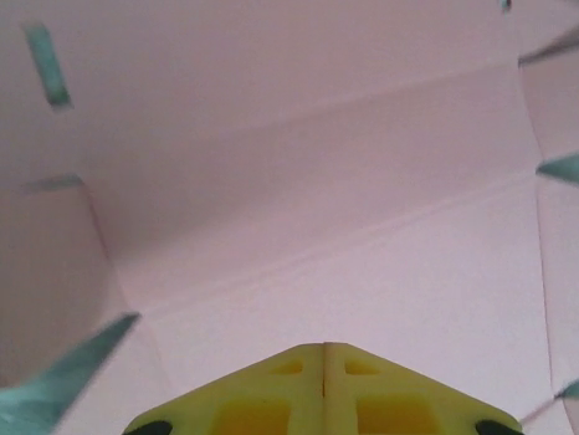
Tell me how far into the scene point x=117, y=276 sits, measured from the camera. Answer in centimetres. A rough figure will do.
~14 cm
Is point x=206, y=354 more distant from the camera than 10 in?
nope
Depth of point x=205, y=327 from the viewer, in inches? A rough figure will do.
~6 in
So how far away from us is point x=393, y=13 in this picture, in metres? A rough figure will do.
~0.15 m
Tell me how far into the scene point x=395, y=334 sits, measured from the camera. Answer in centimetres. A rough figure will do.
~17 cm
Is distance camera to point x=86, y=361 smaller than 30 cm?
yep
